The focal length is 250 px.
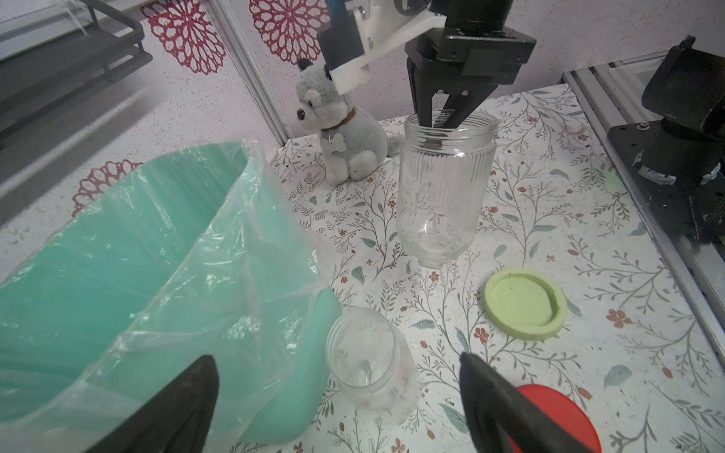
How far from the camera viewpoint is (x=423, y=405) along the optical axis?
0.279 m

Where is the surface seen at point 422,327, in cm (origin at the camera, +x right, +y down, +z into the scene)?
(10.1, 12.6, 33.1)

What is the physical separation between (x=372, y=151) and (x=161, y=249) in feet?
1.278

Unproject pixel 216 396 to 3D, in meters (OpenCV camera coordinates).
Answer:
(-0.046, 0.058, 0.091)

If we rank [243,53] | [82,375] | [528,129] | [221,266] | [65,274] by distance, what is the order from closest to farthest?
[82,375] < [221,266] < [65,274] < [528,129] < [243,53]

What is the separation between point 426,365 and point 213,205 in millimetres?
312

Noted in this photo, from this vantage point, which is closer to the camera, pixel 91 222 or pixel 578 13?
pixel 91 222

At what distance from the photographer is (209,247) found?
149mm

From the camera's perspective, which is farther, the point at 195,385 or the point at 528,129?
the point at 528,129

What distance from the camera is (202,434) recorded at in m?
0.084

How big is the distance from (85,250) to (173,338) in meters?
0.200

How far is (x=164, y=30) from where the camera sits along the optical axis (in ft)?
1.778

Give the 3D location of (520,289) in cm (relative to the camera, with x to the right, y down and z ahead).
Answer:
(21.7, 7.6, 31.1)

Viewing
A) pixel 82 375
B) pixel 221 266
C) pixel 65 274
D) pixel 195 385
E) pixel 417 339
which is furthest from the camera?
pixel 417 339

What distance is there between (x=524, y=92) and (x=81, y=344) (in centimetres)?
79.7

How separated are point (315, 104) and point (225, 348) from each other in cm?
41.6

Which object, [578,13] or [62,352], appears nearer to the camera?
[62,352]

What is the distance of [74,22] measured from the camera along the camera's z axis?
0.392 metres

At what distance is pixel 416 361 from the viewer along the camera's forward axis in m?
0.309

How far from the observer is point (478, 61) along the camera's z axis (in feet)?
0.578

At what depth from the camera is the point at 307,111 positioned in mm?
489

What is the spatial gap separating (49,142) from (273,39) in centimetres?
50.8

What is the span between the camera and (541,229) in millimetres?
357
